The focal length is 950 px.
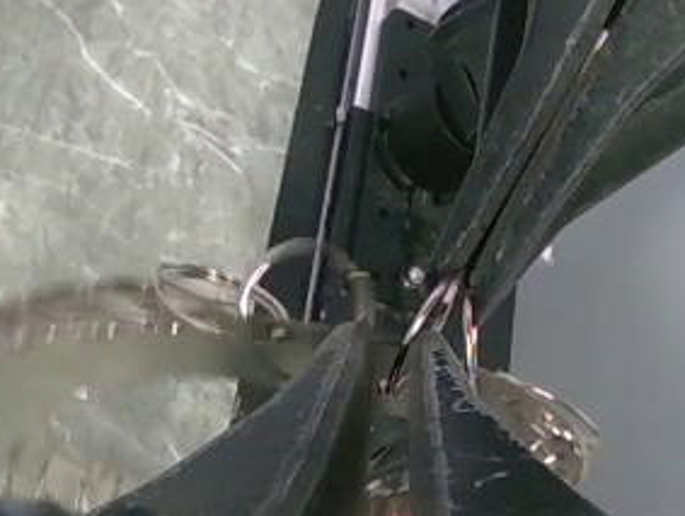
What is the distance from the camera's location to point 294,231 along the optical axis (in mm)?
522

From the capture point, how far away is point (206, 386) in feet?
1.53

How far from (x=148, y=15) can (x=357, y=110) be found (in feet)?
0.43

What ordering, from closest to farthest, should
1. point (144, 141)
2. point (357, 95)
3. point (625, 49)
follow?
point (625, 49) < point (144, 141) < point (357, 95)

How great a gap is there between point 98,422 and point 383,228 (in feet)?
0.62

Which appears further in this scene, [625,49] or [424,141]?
[424,141]

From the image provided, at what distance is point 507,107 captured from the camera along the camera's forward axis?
5.68 inches

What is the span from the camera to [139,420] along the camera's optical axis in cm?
44.4

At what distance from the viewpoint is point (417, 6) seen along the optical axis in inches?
24.55

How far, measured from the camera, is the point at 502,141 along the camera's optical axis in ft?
0.47

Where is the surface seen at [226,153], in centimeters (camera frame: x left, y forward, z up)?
(6.2, 51.7, 5.6)

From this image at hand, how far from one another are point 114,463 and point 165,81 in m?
0.20

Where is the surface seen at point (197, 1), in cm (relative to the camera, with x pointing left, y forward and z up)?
(8.2, 54.3, 14.6)

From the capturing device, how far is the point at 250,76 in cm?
54.3

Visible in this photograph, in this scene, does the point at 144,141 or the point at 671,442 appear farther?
the point at 671,442

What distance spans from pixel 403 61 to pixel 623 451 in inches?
10.93

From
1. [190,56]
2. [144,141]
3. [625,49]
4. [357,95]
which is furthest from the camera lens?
[357,95]

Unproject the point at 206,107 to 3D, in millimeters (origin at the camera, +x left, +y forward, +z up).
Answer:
(73, 521, 82)

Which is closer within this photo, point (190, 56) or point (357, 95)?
point (190, 56)

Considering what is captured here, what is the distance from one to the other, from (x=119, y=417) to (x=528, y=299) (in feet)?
0.86

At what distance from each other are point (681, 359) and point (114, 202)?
38.7 cm

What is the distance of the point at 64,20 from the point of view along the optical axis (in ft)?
1.63

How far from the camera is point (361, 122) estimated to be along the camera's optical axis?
0.56 m
